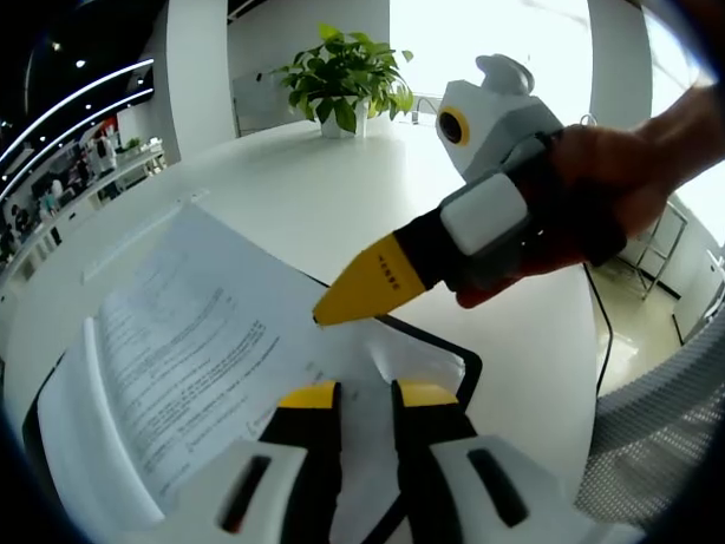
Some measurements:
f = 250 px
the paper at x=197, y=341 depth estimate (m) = 0.137
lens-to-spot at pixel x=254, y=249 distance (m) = 0.223
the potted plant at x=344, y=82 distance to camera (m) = 0.427
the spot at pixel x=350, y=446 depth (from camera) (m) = 0.096
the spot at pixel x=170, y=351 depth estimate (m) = 0.128
